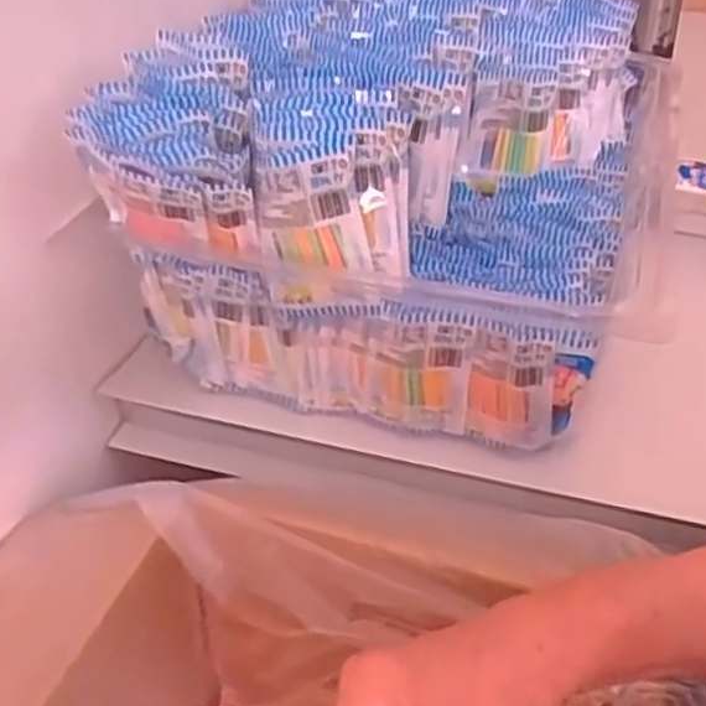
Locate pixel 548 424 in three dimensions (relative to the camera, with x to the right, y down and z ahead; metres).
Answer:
(0.114, 0.041, 0.495)

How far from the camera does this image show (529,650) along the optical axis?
0.319 m

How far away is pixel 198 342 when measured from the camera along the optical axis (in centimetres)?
55.2

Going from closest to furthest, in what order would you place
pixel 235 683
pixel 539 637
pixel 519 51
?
pixel 539 637 < pixel 235 683 < pixel 519 51

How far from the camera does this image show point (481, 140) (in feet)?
1.890

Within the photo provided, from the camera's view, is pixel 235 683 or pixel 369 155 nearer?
pixel 369 155

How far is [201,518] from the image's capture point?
0.469 meters

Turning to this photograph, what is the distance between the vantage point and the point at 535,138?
576mm

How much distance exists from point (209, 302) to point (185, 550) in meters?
0.147

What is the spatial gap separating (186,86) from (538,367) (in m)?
0.247

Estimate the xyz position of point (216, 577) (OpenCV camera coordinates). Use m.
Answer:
(-0.070, 0.115, 0.454)

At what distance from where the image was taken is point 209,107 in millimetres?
452

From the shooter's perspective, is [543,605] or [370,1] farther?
[370,1]

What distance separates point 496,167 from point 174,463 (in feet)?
1.000

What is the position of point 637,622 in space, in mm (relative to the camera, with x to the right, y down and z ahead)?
(107, 101, 322)

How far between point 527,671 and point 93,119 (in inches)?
13.46

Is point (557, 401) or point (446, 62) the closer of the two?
point (557, 401)

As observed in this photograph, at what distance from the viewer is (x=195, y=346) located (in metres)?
0.555

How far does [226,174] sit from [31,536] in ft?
0.775

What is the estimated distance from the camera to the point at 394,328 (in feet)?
1.570

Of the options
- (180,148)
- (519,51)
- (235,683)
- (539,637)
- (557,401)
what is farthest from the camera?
(519,51)

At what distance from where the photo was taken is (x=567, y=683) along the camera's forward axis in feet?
1.036

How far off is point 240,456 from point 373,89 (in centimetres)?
26.7
